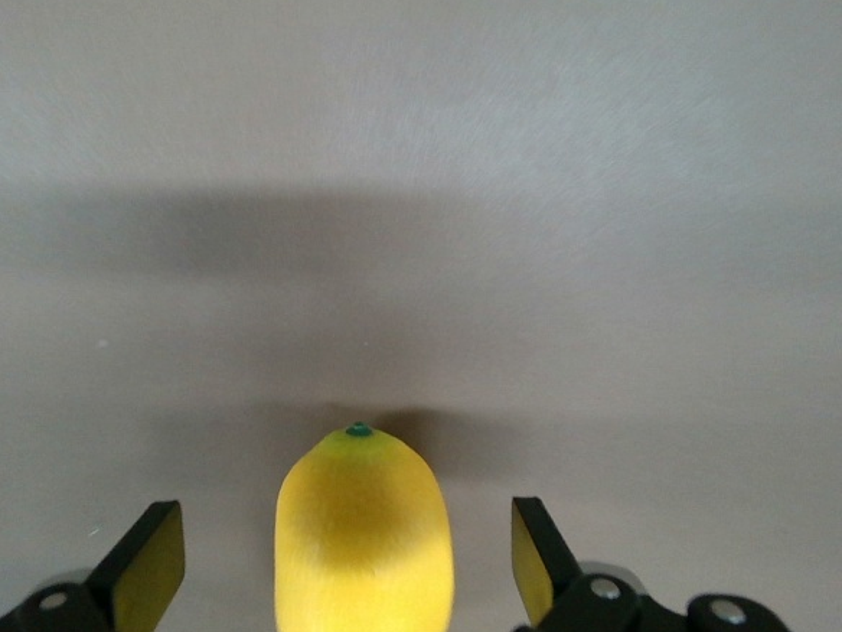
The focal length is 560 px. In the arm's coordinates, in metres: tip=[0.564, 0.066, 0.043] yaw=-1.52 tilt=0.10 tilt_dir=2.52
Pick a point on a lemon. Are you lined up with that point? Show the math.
Lemon: pixel (362, 533)
Going straight down, the gripper lands at: (347, 508)
Offset right in the image ≈ 0.006 m
Offset up in the image ≈ -0.001 m
Image right, in the arm's axes = (cos(yaw), sin(yaw)) = (cos(-1.52), sin(-1.52)) = (0.051, -0.999)
Image up, in the arm's axes = (-sin(yaw), cos(yaw)) = (0.999, 0.051)
Move = offset right * image right + offset up * image up = 0.006 * (0.051, -0.999) + (-0.001) * (0.999, 0.051) = (-0.001, -0.006) m
New position = tip + move = (0.564, 0.066) + (-0.001, -0.006) = (0.563, 0.060) m
Length of the move = sqrt((-0.001)^2 + (-0.006)^2) = 0.006 m
Lined up (within 0.02 m)? 0.006 < 0.02, so yes
